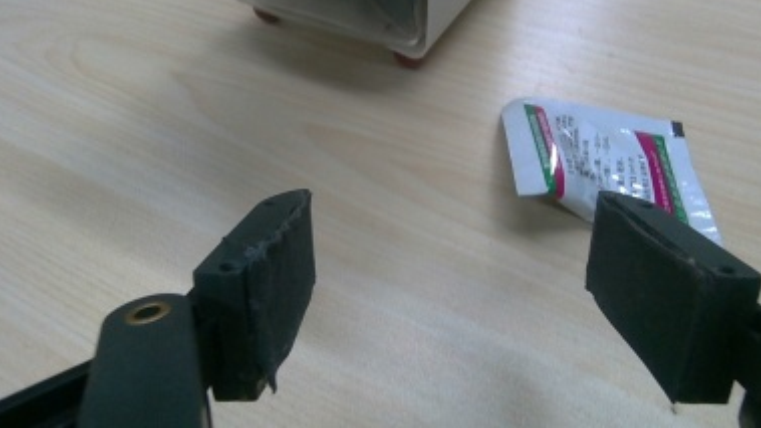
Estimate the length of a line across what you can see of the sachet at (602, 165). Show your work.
True span ≈ 8.1 cm
Edges: (506, 147), (699, 183)
Apparent span = √((699 - 506)² + (183 - 147)²) = 196 px
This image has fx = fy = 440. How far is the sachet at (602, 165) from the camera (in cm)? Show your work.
Distance from the camera = focal length · true span / apparent span = 440 · 8.1 / 196 = 18.2 cm
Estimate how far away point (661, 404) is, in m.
0.128
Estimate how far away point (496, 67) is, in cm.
22.5
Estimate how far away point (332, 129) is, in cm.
19.8
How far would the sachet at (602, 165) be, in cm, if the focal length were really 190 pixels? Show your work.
Distance from the camera = focal length · true span / apparent span = 190 · 8.1 / 196 = 7.9 cm
